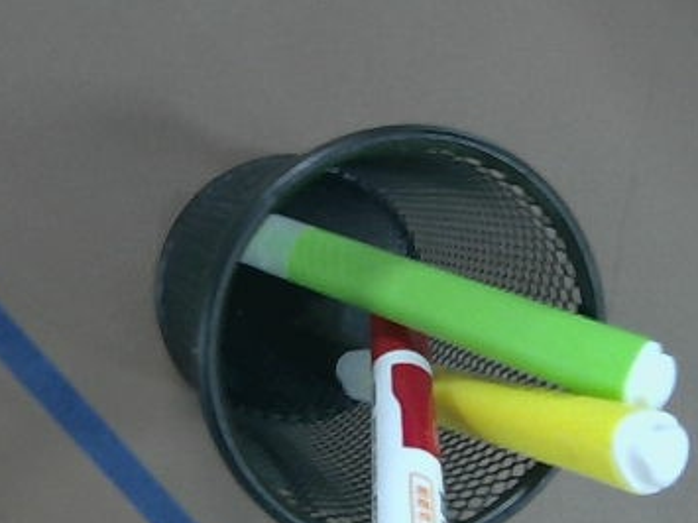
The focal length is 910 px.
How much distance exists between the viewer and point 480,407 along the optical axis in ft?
0.639

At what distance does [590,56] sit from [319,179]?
103 mm

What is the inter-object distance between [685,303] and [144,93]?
0.652ft

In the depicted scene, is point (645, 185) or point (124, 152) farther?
point (645, 185)

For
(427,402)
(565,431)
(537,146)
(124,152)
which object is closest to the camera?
(565,431)

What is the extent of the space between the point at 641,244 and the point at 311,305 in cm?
12.1

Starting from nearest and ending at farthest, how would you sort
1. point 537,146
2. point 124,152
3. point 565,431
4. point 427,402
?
point 565,431
point 427,402
point 124,152
point 537,146

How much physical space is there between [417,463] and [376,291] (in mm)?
47

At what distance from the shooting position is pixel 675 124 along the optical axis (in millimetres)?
316

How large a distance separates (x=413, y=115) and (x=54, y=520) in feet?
0.528

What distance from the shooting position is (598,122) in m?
0.306

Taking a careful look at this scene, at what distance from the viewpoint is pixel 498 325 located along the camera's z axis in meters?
0.191

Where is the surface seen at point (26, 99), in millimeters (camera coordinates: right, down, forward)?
(-87, -44, 249)

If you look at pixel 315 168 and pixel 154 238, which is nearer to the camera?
pixel 315 168

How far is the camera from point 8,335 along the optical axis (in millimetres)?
252

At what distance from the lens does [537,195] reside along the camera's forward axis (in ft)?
0.657

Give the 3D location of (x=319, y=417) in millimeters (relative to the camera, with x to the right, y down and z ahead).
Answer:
(-9, 48, 279)

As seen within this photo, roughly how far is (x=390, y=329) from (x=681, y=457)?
74mm

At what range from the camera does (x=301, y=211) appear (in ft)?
0.898

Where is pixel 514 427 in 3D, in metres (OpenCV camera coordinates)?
(0.034, 0.034, 0.187)

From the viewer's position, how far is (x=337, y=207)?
0.277m

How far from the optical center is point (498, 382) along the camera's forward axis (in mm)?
198

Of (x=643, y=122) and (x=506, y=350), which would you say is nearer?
(x=506, y=350)
